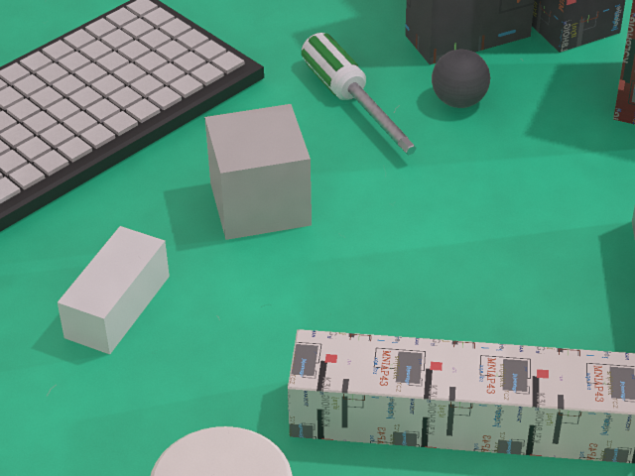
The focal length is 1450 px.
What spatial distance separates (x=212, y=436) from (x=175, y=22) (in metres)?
0.45

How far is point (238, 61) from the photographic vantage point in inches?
39.59

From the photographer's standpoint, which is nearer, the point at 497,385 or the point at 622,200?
the point at 497,385

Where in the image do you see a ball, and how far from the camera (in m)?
(460, 78), 0.964 m

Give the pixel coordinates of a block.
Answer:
[113, 290]

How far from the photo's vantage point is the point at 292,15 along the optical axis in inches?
42.32

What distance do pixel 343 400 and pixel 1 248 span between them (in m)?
0.26

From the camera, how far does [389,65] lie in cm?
102.8

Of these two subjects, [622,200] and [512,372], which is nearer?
[512,372]

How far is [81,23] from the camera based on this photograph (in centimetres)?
107.1

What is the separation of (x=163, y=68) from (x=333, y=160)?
0.468 feet

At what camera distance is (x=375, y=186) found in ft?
3.07

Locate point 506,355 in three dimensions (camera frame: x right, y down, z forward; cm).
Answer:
(10.1, 6.3, 77.2)

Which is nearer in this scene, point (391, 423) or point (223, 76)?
point (391, 423)

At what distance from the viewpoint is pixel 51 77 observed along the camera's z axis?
0.99 m

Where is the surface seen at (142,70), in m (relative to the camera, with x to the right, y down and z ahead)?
(-0.121, -0.116, 1.000)

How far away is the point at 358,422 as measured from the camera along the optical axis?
77.1 centimetres

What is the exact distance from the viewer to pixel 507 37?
1.04 m
